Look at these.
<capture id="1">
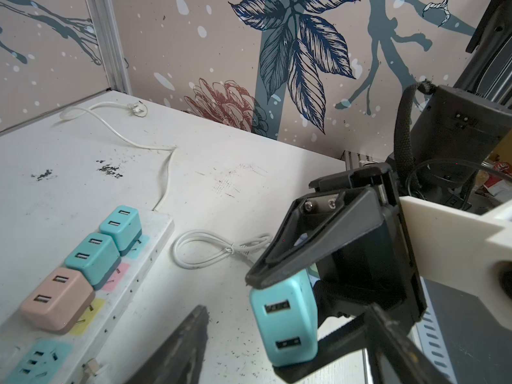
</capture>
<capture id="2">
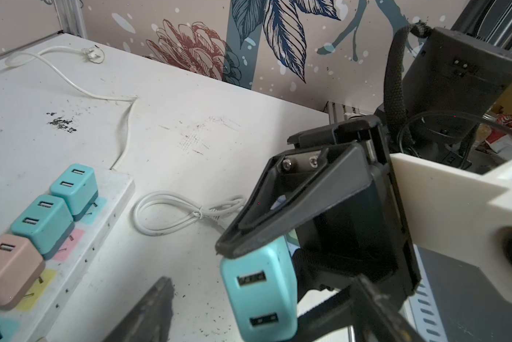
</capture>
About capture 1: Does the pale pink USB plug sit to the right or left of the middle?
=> Left.
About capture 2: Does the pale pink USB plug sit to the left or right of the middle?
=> Left.
